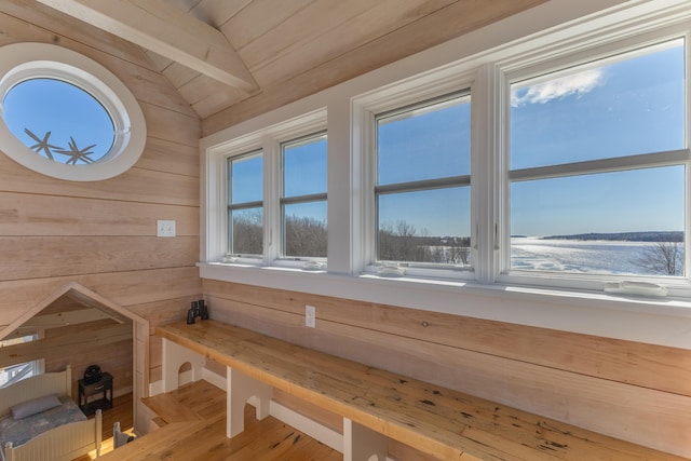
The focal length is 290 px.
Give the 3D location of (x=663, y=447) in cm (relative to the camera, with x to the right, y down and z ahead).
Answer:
(96, 65, 88)

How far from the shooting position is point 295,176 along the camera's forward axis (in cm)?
200

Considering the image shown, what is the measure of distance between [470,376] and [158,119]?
2.59 metres

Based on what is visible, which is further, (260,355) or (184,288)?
(184,288)

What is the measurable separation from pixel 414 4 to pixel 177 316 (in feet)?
8.27

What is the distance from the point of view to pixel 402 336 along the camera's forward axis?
53.4 inches

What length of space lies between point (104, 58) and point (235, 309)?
1910 mm

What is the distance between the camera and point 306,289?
1673 millimetres

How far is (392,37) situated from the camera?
138cm

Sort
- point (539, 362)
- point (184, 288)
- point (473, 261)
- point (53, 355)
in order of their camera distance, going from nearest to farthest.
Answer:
point (539, 362) < point (473, 261) < point (184, 288) < point (53, 355)

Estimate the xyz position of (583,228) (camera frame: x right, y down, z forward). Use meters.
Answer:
(0.88, -0.01, 1.08)

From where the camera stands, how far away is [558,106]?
1.13 metres

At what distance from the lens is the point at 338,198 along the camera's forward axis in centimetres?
157

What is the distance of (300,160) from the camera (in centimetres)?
198

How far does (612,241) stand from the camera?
1.03 metres

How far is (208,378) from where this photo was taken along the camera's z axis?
7.41 feet

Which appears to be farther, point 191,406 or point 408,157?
point 191,406

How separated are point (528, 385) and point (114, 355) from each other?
379 centimetres

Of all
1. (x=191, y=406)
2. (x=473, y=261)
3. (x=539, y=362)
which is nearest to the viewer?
(x=539, y=362)

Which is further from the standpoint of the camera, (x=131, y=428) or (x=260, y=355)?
(x=131, y=428)

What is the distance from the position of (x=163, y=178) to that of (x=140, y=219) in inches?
13.8

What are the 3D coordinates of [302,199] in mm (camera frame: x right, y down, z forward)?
(-280, -206, 1922)

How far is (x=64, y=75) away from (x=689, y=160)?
3.14m
